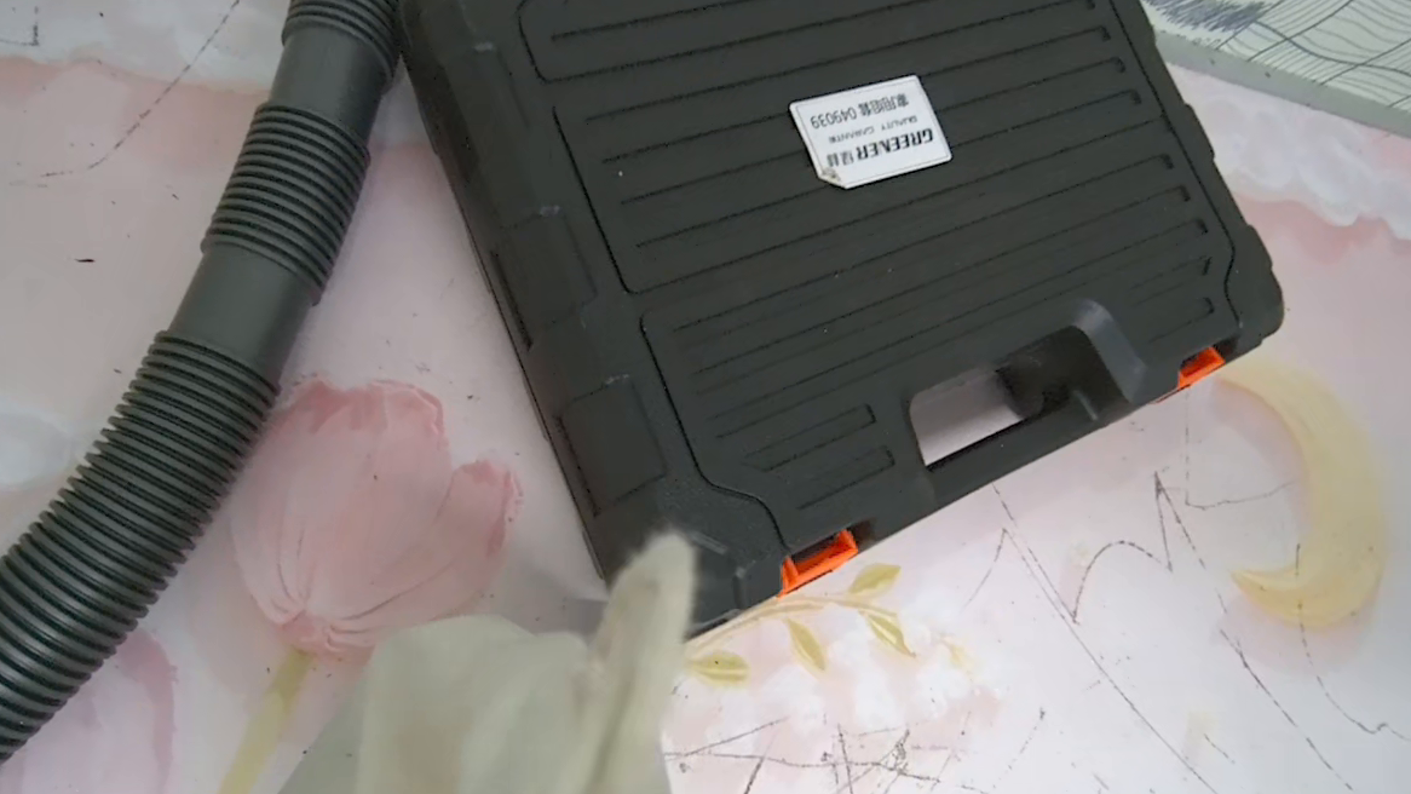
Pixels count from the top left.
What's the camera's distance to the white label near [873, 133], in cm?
35.5 centimeters, roughly.
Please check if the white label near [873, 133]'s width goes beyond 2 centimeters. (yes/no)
Yes
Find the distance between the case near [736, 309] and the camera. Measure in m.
Its depth is about 0.318 meters.
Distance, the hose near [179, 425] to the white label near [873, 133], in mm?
I'd say 297 millimeters.
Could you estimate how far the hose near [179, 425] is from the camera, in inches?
11.4 inches, roughly.
